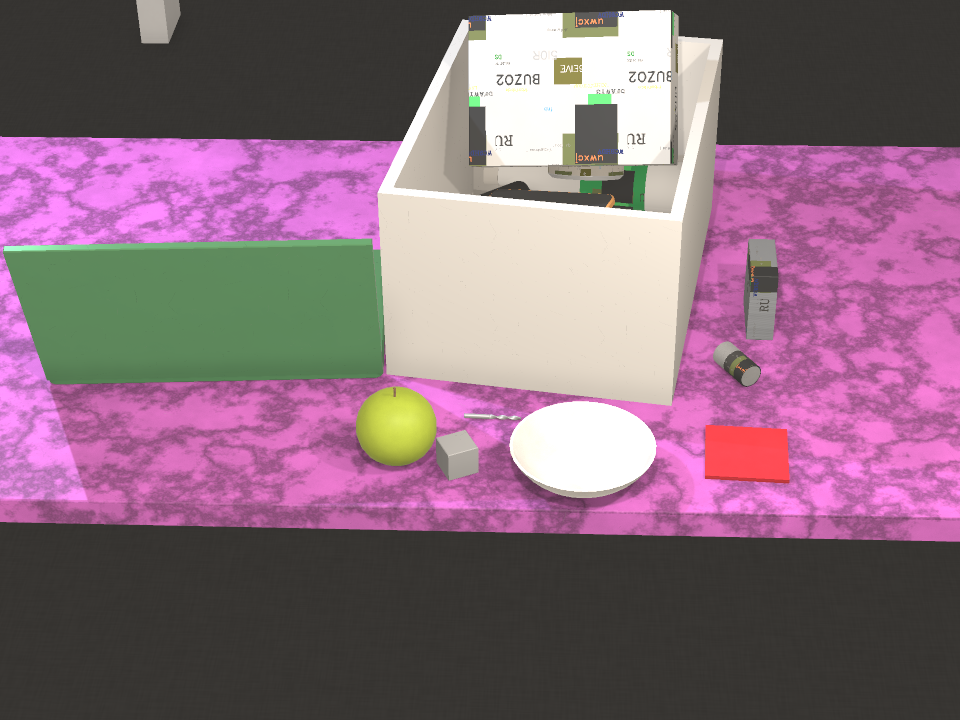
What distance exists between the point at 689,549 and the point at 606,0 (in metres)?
2.04

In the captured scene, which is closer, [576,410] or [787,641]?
[576,410]

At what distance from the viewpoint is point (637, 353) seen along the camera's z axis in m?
1.89

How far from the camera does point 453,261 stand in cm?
187.1

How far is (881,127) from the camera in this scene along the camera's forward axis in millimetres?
4070

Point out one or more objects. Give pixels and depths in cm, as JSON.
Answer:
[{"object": "battery", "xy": [737, 364], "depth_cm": 193.7}, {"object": "cube", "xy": [457, 455], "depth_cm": 181.0}]

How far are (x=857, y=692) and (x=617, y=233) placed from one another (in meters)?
1.14

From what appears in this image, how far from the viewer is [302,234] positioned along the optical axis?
220.1 cm

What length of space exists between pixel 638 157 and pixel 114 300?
22.44 inches

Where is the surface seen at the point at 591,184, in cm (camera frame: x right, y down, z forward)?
(12.8, -20.1, 215.1)

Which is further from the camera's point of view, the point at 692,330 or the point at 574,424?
the point at 692,330

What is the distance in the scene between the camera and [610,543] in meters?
2.97

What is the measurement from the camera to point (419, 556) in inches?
116.05

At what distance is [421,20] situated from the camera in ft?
14.88

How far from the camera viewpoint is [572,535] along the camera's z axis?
298.4cm

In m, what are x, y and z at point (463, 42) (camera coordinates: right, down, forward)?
(-0.019, -0.358, 2.118)

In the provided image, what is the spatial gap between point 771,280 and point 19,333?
812mm

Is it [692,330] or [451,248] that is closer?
[451,248]
